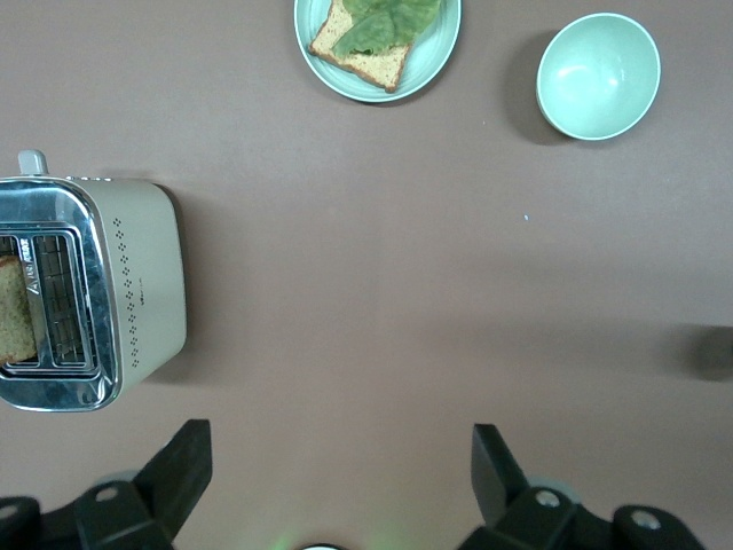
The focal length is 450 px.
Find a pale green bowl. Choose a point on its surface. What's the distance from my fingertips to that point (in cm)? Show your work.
Where the fingertips would meet: pixel (342, 447), depth ~ 16.4 cm
Pale green bowl: pixel (599, 73), depth ~ 53.9 cm
Forward = object depth - fingertip depth = 53.9 - 16.4 = 37.5 cm
Right of the fingertips ~ 29.2 cm
Down from the fingertips ~ -31.5 cm
Total distance = sqrt(forward**2 + right**2 + down**2) = sqrt(37.5**2 + 29.2**2 + (-31.5)**2) = 57.0 cm
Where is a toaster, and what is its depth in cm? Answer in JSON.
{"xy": [95, 243], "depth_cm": 44.1}
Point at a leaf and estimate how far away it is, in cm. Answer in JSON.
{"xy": [385, 23], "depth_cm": 51.2}
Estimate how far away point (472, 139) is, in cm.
57.2
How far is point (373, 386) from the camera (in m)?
0.645
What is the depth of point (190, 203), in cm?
60.8
